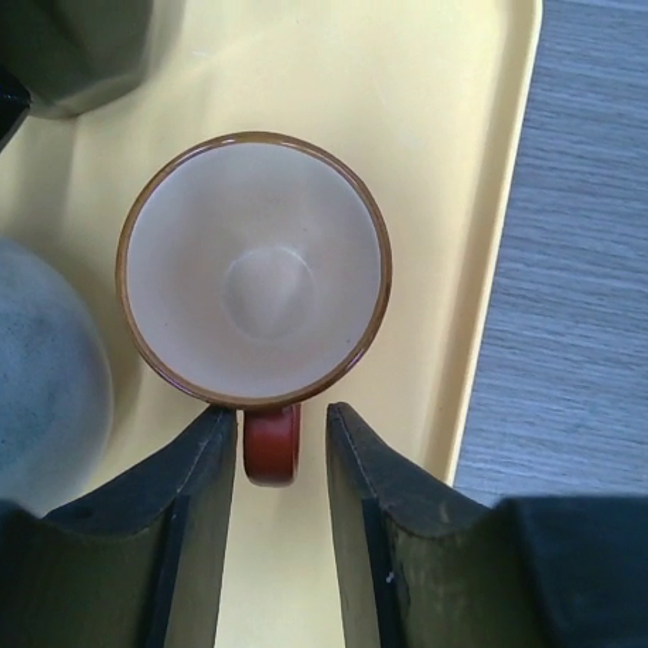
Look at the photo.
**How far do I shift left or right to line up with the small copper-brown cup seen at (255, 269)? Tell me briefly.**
Approximately 0.6 centimeters left.

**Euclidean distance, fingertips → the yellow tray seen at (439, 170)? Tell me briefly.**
About 9.4 centimeters from the yellow tray seen at (439, 170).

